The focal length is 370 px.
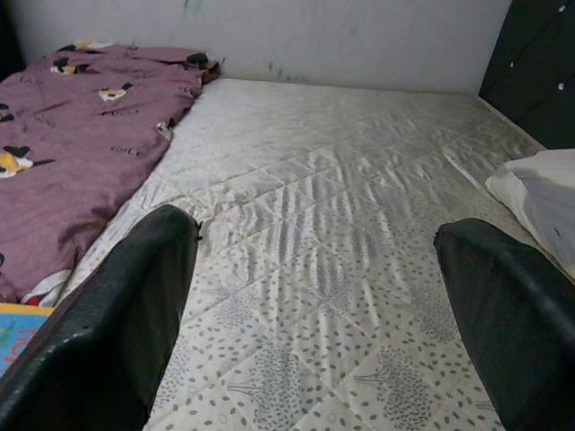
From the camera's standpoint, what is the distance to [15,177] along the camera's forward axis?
29.47 inches

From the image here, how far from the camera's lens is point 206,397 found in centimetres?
43.1

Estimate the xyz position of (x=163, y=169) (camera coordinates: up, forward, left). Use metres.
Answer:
(0.102, 0.847, 0.281)

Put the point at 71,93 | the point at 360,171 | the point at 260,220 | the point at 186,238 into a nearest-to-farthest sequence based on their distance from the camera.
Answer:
1. the point at 186,238
2. the point at 260,220
3. the point at 360,171
4. the point at 71,93

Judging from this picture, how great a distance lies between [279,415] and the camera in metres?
0.418

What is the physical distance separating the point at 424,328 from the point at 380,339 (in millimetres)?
73

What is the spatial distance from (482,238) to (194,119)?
3.580 ft

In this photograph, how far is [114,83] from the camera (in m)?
1.190

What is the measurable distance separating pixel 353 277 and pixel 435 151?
23.21 inches

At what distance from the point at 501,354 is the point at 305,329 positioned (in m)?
0.458

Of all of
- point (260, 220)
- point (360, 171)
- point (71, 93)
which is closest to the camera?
point (260, 220)

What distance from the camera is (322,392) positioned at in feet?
1.453

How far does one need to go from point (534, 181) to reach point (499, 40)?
33.67 inches

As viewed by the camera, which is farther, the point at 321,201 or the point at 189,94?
the point at 189,94

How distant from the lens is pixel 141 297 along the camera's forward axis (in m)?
0.066

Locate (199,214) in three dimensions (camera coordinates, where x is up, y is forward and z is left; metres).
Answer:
(-0.001, 0.717, 0.170)

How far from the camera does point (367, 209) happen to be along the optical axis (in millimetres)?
765

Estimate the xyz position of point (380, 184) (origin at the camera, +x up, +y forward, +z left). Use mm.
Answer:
(68, 856, -219)

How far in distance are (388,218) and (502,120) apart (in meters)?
0.781

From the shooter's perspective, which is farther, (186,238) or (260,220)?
(260,220)

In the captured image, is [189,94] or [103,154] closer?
[103,154]

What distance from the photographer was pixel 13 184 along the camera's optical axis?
28.62 inches

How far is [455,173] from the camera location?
3.035 feet
